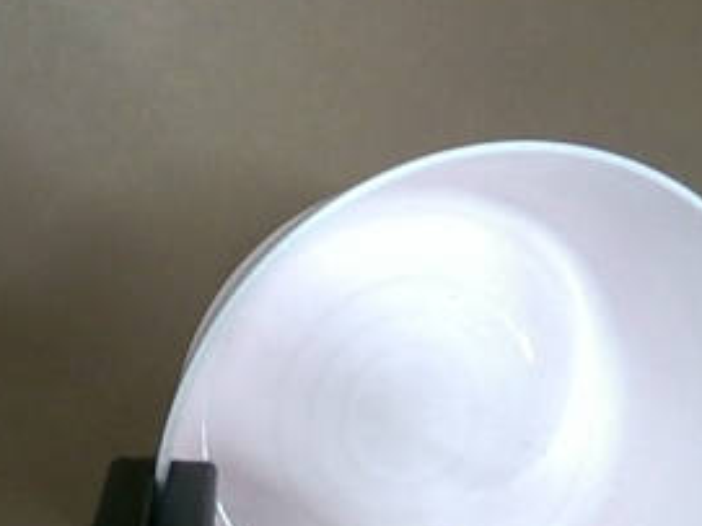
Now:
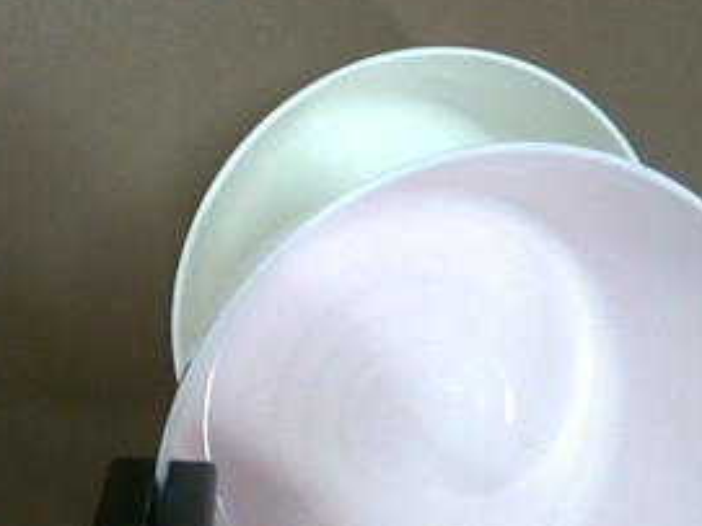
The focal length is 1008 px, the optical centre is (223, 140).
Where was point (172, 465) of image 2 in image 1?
on the gripper
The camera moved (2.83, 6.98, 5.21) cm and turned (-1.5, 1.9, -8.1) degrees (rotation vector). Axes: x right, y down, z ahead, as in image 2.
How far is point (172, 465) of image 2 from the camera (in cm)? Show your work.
Match in image 1: it moves with the camera, so can't triangulate
Depth ≈ 15.7 cm
